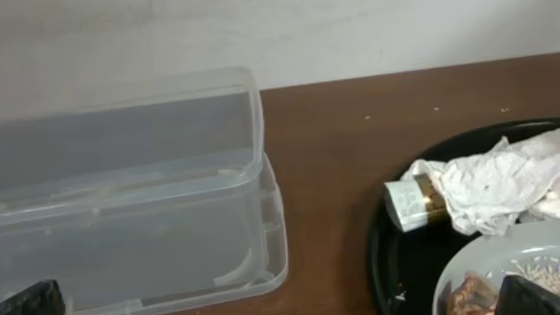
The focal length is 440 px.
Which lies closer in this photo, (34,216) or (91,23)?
(34,216)

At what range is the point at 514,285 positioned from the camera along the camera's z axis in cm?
8.9

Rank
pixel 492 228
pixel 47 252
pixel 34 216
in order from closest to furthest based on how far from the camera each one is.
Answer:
pixel 34 216, pixel 47 252, pixel 492 228

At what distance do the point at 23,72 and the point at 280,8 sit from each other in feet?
1.177

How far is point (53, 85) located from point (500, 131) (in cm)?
56.4

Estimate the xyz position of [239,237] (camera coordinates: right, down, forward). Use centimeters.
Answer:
(-2.7, 5.2, 29.1)

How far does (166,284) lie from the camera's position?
1.020 ft

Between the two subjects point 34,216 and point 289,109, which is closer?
point 34,216

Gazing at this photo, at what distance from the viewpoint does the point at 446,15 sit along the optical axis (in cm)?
57.7

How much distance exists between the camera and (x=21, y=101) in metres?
0.622

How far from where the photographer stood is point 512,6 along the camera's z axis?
1.878 feet

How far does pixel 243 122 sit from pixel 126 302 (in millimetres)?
195

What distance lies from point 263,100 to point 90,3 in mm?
251

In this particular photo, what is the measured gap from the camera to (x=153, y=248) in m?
0.284

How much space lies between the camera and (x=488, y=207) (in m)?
0.313

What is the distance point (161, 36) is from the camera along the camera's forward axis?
580 millimetres

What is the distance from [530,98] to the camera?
0.509 meters

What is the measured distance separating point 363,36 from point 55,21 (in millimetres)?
402

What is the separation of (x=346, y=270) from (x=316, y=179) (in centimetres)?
12.1

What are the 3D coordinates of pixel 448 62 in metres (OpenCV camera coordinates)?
(0.236, -0.134, 0.612)

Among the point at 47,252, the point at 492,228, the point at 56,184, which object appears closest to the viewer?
the point at 47,252

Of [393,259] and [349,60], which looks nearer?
[393,259]

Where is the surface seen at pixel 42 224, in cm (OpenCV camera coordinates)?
(-13.6, 3.8, 25.5)
